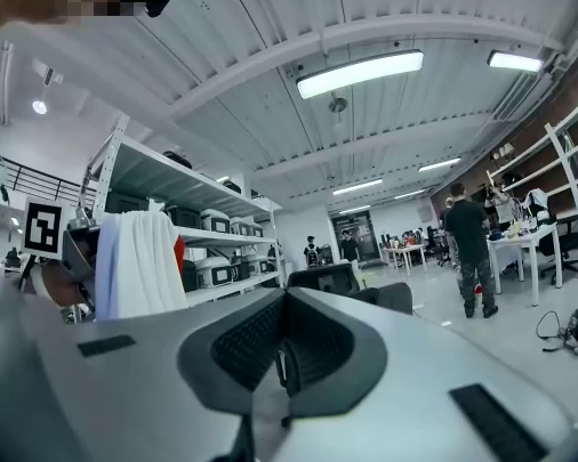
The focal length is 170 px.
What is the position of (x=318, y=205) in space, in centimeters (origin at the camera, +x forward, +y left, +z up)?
(537.7, -92.8, 78.8)

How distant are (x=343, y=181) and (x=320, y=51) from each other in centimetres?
357.1

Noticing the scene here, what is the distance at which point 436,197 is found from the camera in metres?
4.76

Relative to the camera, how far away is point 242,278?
174.9 centimetres

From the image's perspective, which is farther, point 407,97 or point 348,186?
point 348,186

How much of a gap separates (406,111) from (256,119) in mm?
2298

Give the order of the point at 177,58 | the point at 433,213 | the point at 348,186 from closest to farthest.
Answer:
the point at 177,58 → the point at 348,186 → the point at 433,213

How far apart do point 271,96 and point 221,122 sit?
2.458 feet

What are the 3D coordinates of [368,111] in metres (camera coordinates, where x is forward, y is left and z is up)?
(1.964, -1.153, 1.676)

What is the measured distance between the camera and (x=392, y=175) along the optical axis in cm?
423.4

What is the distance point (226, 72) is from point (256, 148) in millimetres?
1433

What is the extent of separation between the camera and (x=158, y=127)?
142.7cm

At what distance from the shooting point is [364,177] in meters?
4.42

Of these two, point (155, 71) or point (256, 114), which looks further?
point (256, 114)

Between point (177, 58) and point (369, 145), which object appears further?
point (369, 145)

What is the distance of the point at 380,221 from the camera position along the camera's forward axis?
5.36 m

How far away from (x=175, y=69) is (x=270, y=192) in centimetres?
315.9

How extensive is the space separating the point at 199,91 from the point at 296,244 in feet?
15.33

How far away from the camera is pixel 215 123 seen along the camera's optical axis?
185.7cm

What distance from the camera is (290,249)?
546.3 cm

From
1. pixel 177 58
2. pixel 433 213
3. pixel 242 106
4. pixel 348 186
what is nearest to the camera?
pixel 177 58

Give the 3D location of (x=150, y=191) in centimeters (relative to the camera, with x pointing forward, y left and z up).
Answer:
(121.8, 119.9, 30.8)

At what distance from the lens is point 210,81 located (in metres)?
1.19
